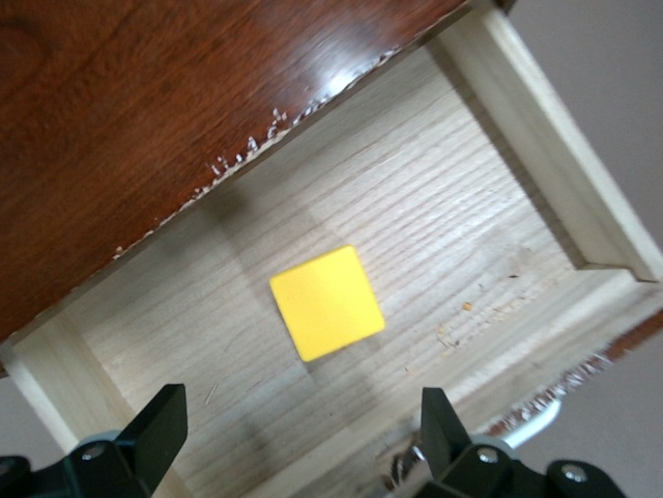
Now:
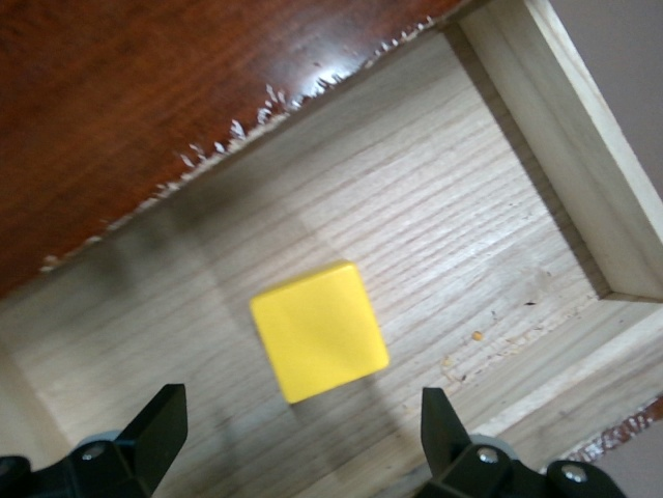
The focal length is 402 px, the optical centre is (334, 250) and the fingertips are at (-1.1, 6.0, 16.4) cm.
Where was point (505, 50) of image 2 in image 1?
[475, 58]
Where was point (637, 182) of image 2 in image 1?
[590, 164]
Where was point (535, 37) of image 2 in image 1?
[495, 48]
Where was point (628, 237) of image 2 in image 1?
[590, 213]
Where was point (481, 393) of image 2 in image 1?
[470, 354]
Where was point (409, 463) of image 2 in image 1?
[408, 412]
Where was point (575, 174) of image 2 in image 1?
[543, 161]
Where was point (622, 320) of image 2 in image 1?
[590, 285]
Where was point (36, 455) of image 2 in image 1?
[107, 413]
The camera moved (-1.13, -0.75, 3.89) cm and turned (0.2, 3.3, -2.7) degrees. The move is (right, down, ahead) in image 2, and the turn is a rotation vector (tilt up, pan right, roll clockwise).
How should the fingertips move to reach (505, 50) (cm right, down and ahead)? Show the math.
In image 1: (475, 58)
Lens distortion: small
With the camera's turn undone = (475, 58) rotated by (-0.2, -3.3, 2.7) degrees = (458, 69)
Disparity in x = 458 − 505 = -47 px
Pixels from centre = 458 − 334 = 124 px
Depth = (focal length × move right − pixels from centre × move ahead) ÷ disparity = (402 × (-1.13) − 124 × 3.89) ÷ (-47) = (-454.26 − 482.36) ÷ (-47) = -936.62 ÷ (-47) = 19.9 cm
Right of the camera ≈ 8.6 cm
Down from the camera ≈ -10.0 cm
From the fingertips = (right, down, depth) − fingertips = (8.6, -10.0, 19.9) − (-1.1, 6.0, 16.4) = (9.7, -16.0, 3.5) cm
Is that point where the fingertips would close? no
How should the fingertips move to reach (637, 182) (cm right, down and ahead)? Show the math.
In image 1: (590, 164)
Lens distortion: small
With the camera's turn undone = (590, 164) rotated by (-0.2, -3.3, 2.7) degrees = (562, 180)
Disparity in x = 562 − 637 = -75 px
Pixels from centre = 562 − 334 = 228 px
Depth = (focal length × move right − pixels from centre × move ahead) ÷ disparity = (402 × (-1.13) − 228 × 3.89) ÷ (-75) = (-454.26 − 886.92) ÷ (-75) = -1341.18 ÷ (-75) = 17.9 cm
Right of the camera ≈ 13.7 cm
Down from the camera ≈ -3.1 cm
From the fingertips = (right, down, depth) − fingertips = (13.7, -3.1, 17.9) − (-1.1, 6.0, 16.4) = (14.8, -9.1, 1.5) cm
Is that point where the fingertips would close? no
